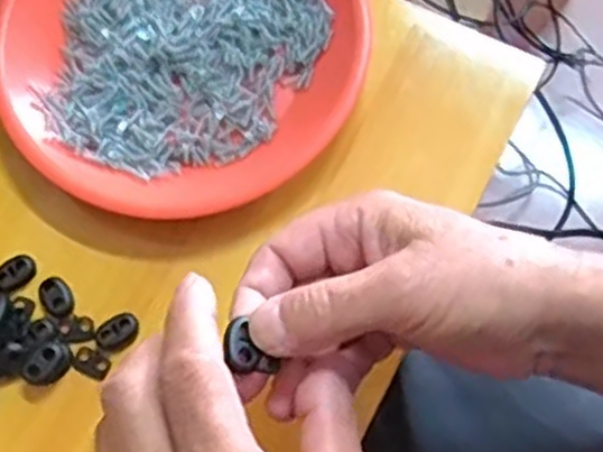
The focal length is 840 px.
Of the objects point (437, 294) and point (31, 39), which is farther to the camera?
point (31, 39)

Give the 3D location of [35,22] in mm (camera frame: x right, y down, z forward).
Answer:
(-143, -109, 460)

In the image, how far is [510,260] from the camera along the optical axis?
0.305 meters

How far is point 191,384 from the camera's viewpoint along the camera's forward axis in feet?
0.910

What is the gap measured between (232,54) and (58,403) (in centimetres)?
19.8

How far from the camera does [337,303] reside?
306 millimetres

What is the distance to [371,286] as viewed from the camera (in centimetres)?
30.3

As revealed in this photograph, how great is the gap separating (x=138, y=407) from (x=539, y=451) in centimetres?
24.5

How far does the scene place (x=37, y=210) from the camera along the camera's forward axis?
1.468ft

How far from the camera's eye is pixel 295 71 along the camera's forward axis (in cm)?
45.2

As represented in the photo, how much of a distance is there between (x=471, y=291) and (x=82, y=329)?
21.5 cm

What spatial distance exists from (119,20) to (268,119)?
3.95 inches

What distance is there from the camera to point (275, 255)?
340 millimetres

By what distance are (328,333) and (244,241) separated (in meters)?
0.141

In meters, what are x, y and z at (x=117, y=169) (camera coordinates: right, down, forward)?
(-0.094, -0.029, 0.435)

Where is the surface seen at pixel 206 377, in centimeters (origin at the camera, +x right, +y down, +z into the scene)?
(-3.1, 4.9, 27.9)

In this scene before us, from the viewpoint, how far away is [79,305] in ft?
1.413

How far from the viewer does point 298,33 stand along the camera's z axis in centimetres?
45.2

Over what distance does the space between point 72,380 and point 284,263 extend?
14.6 cm
